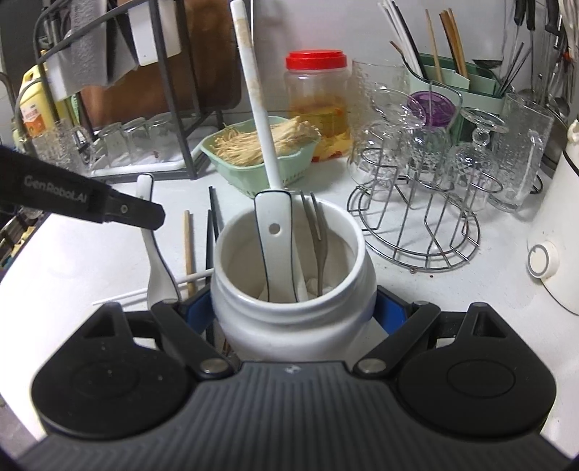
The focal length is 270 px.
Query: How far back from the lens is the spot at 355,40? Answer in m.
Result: 0.36 meters.
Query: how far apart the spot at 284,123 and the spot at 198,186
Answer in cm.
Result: 17 centimeters.
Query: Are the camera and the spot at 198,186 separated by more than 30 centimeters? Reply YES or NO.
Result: YES.
